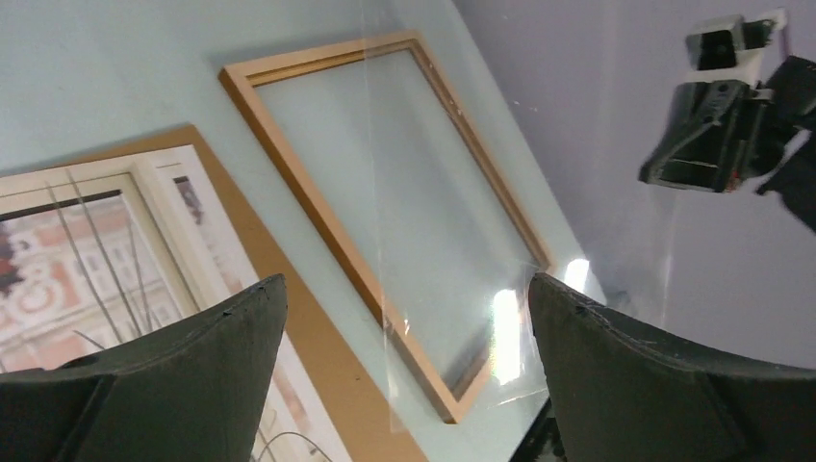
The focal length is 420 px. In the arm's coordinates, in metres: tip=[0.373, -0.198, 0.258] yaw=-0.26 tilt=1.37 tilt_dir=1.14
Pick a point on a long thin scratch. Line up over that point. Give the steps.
Long thin scratch: at (49, 188)
Going straight down, the gripper lands at: (216, 361)
Offset right in the picture ≈ -0.137 m
Offset up in the picture ≈ 0.110 m
Picture right, in the arm's axes = (cos(yaw), sin(yaw)) = (cos(-0.26), sin(-0.26)) = (0.966, -0.257)
Picture up, in the arm's axes = (-sin(yaw), cos(yaw)) = (0.257, 0.966)
Move = offset right × picture right + offset up × picture up = -0.137 × (0.966, -0.257) + 0.110 × (0.257, 0.966) = (-0.104, 0.141) m
New position = tip + move = (0.373, -0.198) + (-0.104, 0.141) = (0.269, -0.057) m
Length of the move = √((-0.104)² + 0.141²) = 0.175 m
Lined up before moving (within 0.02 m)? 0.175 ≥ 0.02, so no
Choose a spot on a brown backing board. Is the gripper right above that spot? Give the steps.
Brown backing board: at (355, 403)
Going straight down, the gripper lands at: (216, 361)
Offset right in the picture ≈ 0.132 m
Offset up in the picture ≈ -0.028 m
Picture right, in the arm's axes = (cos(yaw), sin(yaw)) = (cos(-0.26), sin(-0.26)) = (0.966, -0.257)
Picture up, in the arm's axes = (-sin(yaw), cos(yaw)) = (0.257, 0.966)
Move = offset right × picture right + offset up × picture up = 0.132 × (0.966, -0.257) + (-0.028) × (0.257, 0.966) = (0.120, -0.061) m
New position = tip + move = (0.373, -0.198) + (0.120, -0.061) = (0.493, -0.259) m
Length of the move = √(0.120² + (-0.061)²) = 0.135 m
Lined up (within 0.02 m)? 0.135 ≥ 0.02, so no
